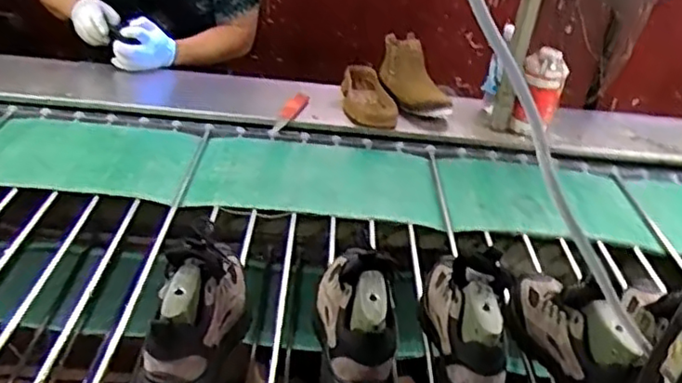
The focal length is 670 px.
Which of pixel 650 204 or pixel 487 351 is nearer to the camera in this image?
pixel 487 351

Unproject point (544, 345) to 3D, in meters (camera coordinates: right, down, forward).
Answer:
(0.283, 0.213, 0.924)

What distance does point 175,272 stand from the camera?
0.847 meters

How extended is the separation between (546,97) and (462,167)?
28.5 cm

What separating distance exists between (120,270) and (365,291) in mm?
865

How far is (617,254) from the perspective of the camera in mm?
1463

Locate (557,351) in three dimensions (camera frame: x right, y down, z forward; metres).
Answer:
(0.296, 0.218, 0.909)

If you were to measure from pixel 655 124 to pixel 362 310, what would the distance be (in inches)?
54.56

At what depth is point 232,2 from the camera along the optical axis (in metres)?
2.007

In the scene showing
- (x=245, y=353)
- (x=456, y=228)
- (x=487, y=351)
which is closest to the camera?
(x=487, y=351)

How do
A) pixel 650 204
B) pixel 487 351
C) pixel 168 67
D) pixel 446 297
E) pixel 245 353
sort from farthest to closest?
pixel 168 67
pixel 650 204
pixel 245 353
pixel 446 297
pixel 487 351

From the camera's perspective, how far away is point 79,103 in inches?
59.12

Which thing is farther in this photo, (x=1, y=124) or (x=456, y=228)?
(x=1, y=124)

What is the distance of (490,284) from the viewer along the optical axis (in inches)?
35.34

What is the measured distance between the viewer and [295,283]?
162.7 centimetres

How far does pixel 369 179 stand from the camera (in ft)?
5.016

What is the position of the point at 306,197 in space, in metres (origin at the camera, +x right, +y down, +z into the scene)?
(-0.076, 0.013, 1.452)

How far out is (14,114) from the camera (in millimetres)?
1452

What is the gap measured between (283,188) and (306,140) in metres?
0.154

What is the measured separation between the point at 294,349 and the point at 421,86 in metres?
0.737

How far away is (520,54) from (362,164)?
452mm

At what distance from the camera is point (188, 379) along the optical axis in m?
0.804

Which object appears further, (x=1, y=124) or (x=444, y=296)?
(x=1, y=124)
